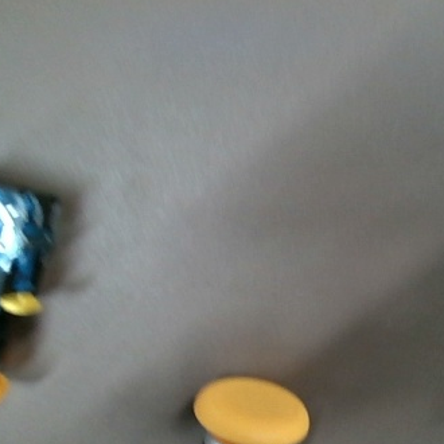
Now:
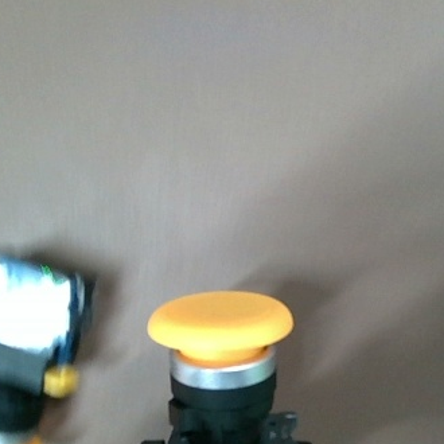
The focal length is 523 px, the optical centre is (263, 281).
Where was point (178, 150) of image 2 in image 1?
[139, 54]
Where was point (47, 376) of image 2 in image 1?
[5, 301]
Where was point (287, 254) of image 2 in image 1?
[261, 168]
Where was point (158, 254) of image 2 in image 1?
[122, 172]
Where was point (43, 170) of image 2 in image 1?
out of view
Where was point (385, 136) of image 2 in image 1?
[365, 34]
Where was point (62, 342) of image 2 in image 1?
[19, 265]
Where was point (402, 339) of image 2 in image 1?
[387, 257]
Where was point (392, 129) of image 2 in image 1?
[372, 26]
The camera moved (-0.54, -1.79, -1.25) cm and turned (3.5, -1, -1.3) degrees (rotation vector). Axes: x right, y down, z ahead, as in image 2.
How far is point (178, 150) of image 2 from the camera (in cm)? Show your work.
In image 1: (139, 54)
Lens distortion: small
Without the rotation = (139, 54) rotated by (-3.5, 1, 1.3) degrees = (156, 89)
Disparity in y = 89 − 150 = -61 px
Pixels from centre = 89 − 281 = -192 px
Depth = (focal length × move down − pixels from centre × move ahead) / disparity = (523 × (-1.79) − (-192) × (-1.25)) / (-61) = (-936.17 − 240) / (-61) = -1176.17 / (-61) = 19.3 cm
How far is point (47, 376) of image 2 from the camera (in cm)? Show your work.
In image 1: (5, 301)
Lens distortion: small
Without the rotation = (5, 301) rotated by (-3.5, 1, 1.3) degrees = (15, 327)
Disparity in y = 327 − 376 = -49 px
Pixels from centre = 327 − 281 = 46 px
Depth = (focal length × move down − pixels from centre × move ahead) / disparity = (523 × (-1.79) − 46 × (-1.25)) / (-49) = (-936.17 − (-57.5)) / (-49) = -878.67 / (-49) = 17.9 cm
